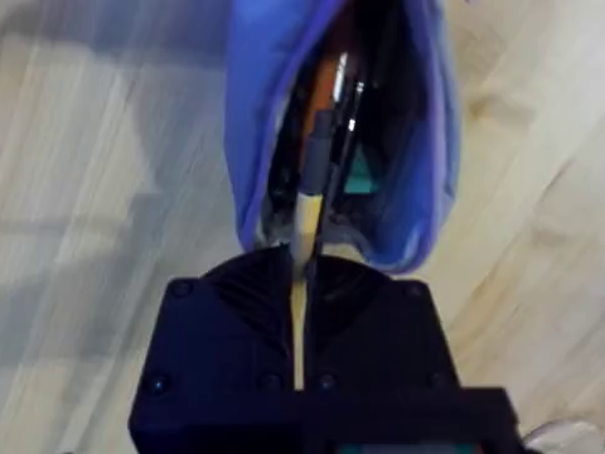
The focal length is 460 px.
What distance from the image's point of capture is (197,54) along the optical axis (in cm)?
24.1

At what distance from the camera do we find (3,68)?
226 millimetres

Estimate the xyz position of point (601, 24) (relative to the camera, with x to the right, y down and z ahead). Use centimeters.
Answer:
(17.9, -12.1, 27.7)

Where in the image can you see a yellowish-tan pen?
(301, 240)

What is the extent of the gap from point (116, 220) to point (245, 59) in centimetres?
14.0

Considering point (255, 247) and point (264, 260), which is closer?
point (264, 260)

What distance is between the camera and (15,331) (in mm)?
297

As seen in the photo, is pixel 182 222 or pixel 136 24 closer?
pixel 136 24

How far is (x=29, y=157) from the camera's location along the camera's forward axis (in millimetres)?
248

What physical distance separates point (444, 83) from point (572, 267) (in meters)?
0.26

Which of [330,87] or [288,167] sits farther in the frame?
[288,167]

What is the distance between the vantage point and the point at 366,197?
250mm

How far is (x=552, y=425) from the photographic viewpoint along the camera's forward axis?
17.94 inches

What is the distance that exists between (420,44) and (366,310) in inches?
3.93

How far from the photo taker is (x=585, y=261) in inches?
14.37

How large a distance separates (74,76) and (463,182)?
24.1cm

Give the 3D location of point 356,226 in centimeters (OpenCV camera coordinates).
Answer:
(2.9, 0.0, 25.0)

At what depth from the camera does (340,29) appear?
205 millimetres
